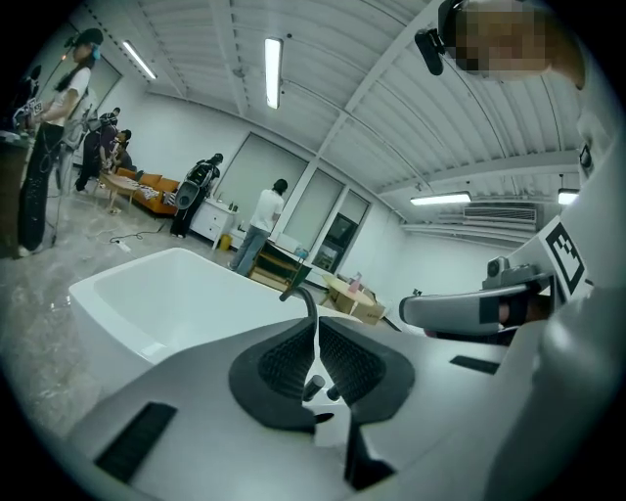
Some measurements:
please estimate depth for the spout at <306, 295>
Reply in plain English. Along the camera's viewing axis, the spout at <306, 295> is 385 millimeters out.
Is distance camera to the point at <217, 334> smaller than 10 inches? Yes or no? No
